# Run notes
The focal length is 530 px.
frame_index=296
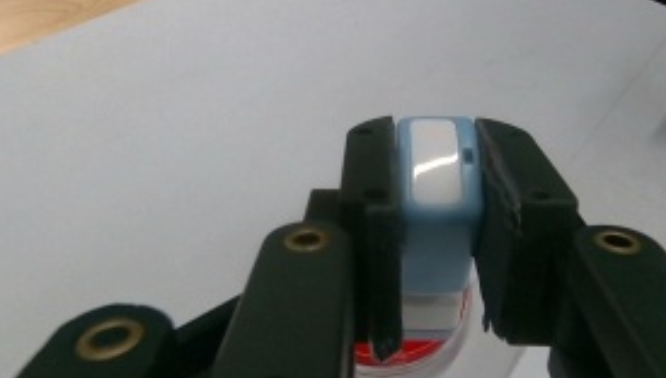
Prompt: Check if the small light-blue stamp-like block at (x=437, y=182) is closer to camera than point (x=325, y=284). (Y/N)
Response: N

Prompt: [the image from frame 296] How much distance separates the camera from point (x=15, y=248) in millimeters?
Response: Around 245 mm.

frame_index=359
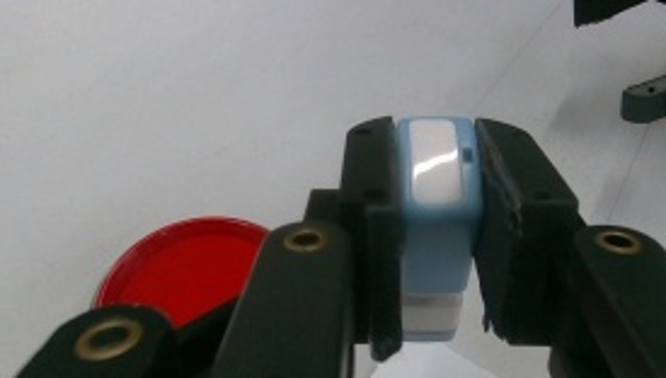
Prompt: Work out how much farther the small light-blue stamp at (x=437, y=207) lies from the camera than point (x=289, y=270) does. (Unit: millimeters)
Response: The small light-blue stamp at (x=437, y=207) is farther by 26 mm.

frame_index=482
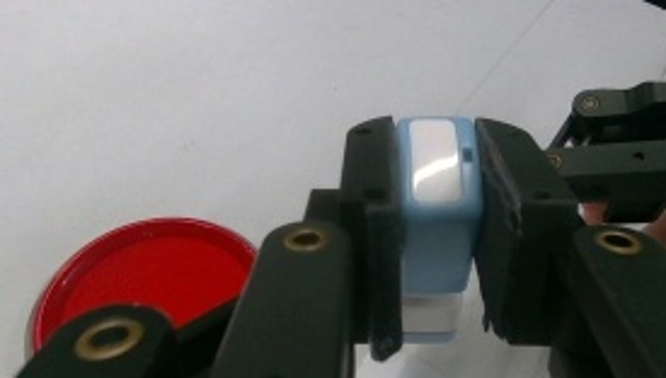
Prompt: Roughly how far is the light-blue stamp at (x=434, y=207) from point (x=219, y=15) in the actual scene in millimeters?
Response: Roughly 251 mm in a straight line.

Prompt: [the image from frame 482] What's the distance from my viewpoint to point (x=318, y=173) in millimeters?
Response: Its depth is about 246 mm.

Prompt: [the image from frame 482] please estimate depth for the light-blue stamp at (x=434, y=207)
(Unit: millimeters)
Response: Looks like 100 mm.

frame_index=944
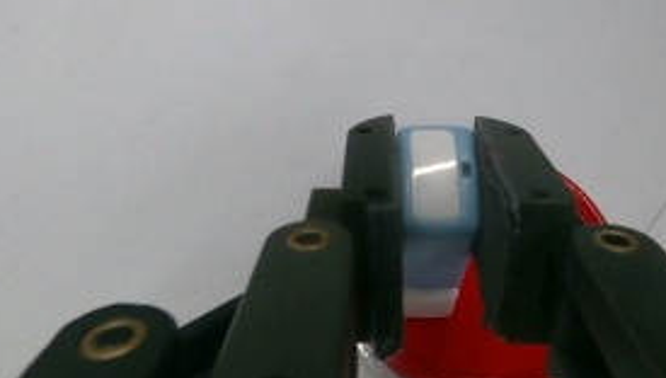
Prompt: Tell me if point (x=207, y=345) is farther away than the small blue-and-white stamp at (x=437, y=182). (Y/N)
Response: N

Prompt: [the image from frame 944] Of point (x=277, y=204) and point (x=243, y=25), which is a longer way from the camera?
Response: It would be point (x=243, y=25).

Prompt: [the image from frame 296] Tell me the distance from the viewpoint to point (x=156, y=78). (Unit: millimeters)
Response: About 326 mm from the camera.

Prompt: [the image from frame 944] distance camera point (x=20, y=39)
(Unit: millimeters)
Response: Estimated at 220 mm.

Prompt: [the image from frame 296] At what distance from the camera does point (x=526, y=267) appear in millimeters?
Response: Approximately 82 mm.

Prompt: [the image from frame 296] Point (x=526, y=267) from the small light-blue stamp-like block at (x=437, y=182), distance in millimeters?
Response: About 25 mm apart.

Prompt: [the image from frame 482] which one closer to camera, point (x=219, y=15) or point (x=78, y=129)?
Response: The closer one is point (x=78, y=129).

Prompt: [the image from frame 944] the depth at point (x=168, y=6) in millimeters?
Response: Looks like 224 mm.

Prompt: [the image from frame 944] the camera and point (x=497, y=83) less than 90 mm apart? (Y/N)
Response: N

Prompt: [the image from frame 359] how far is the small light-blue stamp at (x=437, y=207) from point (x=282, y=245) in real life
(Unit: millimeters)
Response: Best guess: 34 mm.

